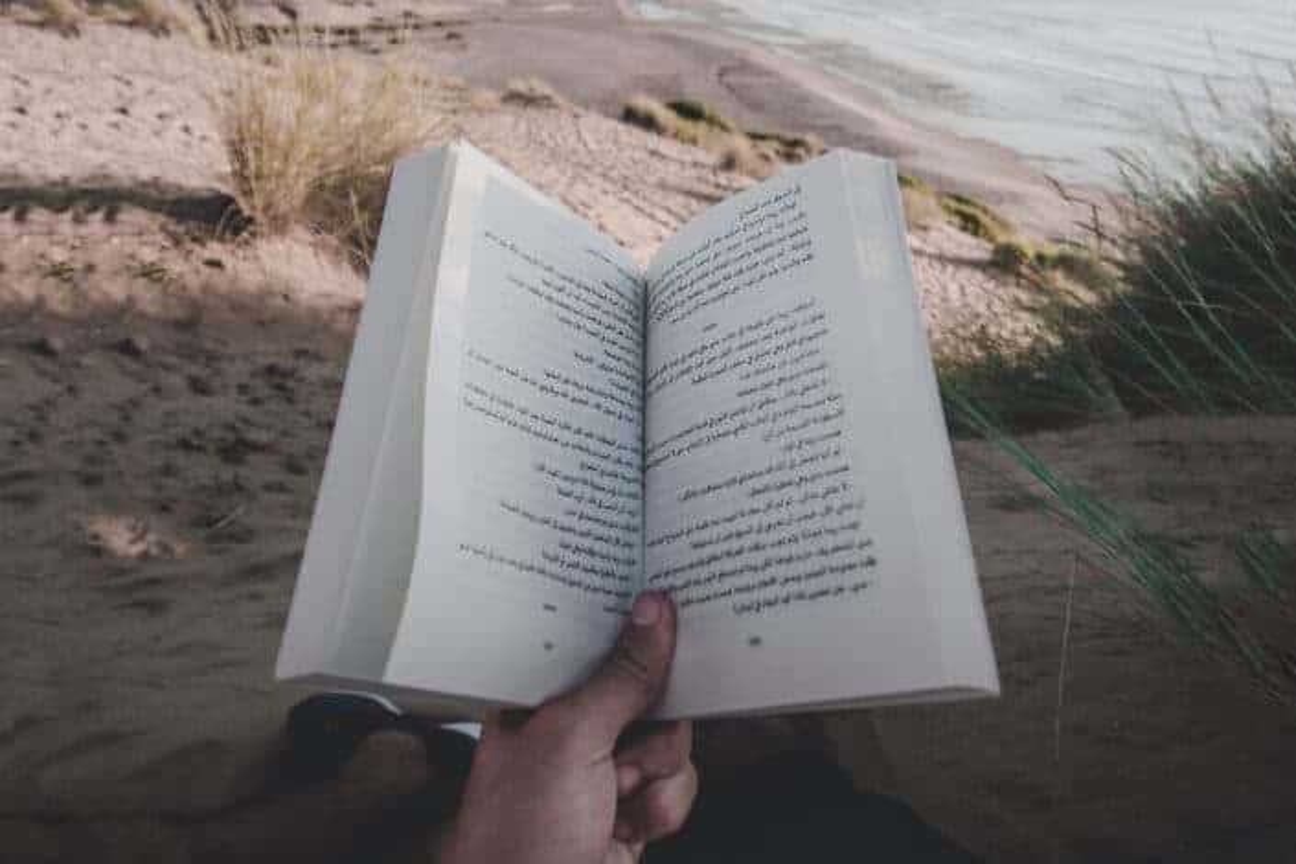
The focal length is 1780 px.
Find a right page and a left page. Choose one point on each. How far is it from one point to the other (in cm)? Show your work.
Right page: pixel (804, 460), depth ≈ 64.1 cm
Left page: pixel (522, 449), depth ≈ 65.5 cm
Difference in the image plane ≈ 10.2 cm
Depth difference = 65.5 - 64.1 = 1.4 cm
Straight-line distance = √(difference in the image plane² + depth difference²) = √(10.2² + 1.4²) = 10.3 cm
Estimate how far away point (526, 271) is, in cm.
70.0
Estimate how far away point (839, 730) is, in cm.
84.9
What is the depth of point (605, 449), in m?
0.69
